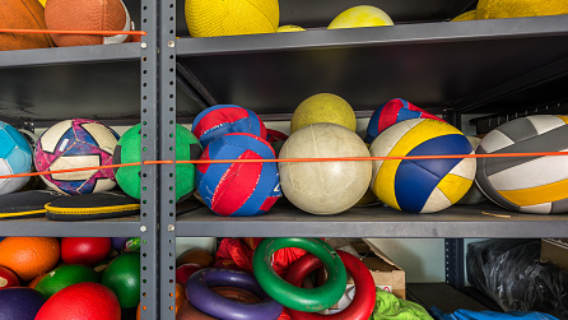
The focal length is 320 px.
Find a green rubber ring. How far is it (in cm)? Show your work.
Location: (298, 292)
Edge pixels: (254, 259), (344, 290)
Span in pixels = √((344 − 254)² + (290 − 259)²) = 95 px
True span ≈ 19.7 cm
Depth = focal length × true span ÷ span in pixels = 320 × 19.7 ÷ 95 = 66.4 cm
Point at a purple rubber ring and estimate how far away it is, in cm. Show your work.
Location: (227, 305)
Edge pixels: (187, 281), (279, 315)
Span in pixels = √((279 − 187)² + (315 − 281)²) = 98 px
True span ≈ 19.3 cm
Depth = focal length × true span ÷ span in pixels = 320 × 19.3 ÷ 98 = 63.0 cm
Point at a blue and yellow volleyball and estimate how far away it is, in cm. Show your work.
Location: (422, 172)
Edge pixels: (373, 170), (475, 162)
Span in pixels = √((475 − 373)² + (170 − 162)²) = 102 px
True span ≈ 20.4 cm
Depth = focal length × true span ÷ span in pixels = 320 × 20.4 ÷ 102 = 64.0 cm
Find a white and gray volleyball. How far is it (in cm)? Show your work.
Location: (324, 175)
Edge pixels: (322, 213), (326, 123)
Span in pixels = √((326 − 322)² + (213 − 123)²) = 90 px
True span ≈ 17.6 cm
Depth = focal length × true span ÷ span in pixels = 320 × 17.6 ÷ 90 = 62.6 cm
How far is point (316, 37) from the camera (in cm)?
61.8
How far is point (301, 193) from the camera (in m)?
0.637
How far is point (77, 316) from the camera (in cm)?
60.9
